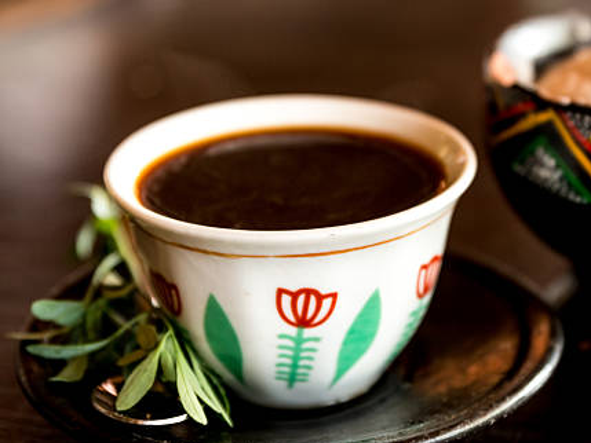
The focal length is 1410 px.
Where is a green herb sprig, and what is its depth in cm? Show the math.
Location: (121, 325)
Edge pixels: (75, 187), (199, 421)
Size in the image = sqrt((199 - 75)**2 + (421 - 187)**2) = 265 px
True size ~ 5.6 cm
Depth = focal length * true size / size in the image = 1410 * 5.6 / 265 = 29.8 cm
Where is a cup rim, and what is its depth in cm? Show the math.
Location: (291, 234)
Edge pixels: (106, 185), (475, 165)
Size in the image = sqrt((475 - 106)**2 + (185 - 165)**2) = 370 px
True size ~ 7.3 cm
Depth = focal length * true size / size in the image = 1410 * 7.3 / 370 = 27.8 cm
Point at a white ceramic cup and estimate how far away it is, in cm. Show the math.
Location: (295, 274)
Edge pixels: (132, 238), (436, 274)
Size in the image = sqrt((436 - 132)**2 + (274 - 238)**2) = 306 px
True size ~ 6.2 cm
Depth = focal length * true size / size in the image = 1410 * 6.2 / 306 = 28.6 cm
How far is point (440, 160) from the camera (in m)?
0.314
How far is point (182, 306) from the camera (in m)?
0.289
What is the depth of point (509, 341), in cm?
31.2
